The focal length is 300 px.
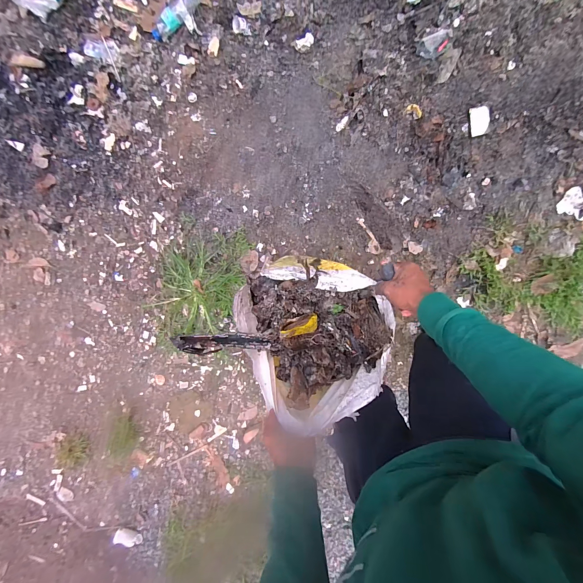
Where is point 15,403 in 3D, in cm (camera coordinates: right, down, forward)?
(-127.1, 51.9, 138.1)

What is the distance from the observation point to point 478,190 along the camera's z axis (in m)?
1.197

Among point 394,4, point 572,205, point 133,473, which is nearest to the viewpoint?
point 394,4

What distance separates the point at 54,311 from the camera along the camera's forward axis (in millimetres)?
1356

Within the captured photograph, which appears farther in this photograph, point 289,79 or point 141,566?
point 141,566

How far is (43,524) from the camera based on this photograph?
55.21 inches

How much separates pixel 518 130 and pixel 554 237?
446mm

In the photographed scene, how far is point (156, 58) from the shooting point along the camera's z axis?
3.941ft

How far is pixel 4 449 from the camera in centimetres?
141.1

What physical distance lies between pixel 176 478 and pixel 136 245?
103.6 centimetres

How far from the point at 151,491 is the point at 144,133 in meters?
1.535

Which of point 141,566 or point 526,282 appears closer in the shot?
point 526,282

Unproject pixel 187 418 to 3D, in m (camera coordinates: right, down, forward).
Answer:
(-0.457, 0.558, 1.321)

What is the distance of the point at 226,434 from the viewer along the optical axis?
130.7 cm

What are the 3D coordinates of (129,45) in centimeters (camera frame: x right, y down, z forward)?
(-65.0, -98.4, 119.9)

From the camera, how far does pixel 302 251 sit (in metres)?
1.229

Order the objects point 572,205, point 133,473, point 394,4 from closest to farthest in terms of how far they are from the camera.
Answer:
point 394,4 → point 572,205 → point 133,473

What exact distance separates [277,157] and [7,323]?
1443mm

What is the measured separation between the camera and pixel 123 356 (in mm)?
1348

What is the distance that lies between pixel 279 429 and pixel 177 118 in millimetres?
1247

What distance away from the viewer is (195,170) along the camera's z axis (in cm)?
123.4

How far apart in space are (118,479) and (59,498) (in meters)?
0.314

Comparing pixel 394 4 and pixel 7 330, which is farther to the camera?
pixel 7 330
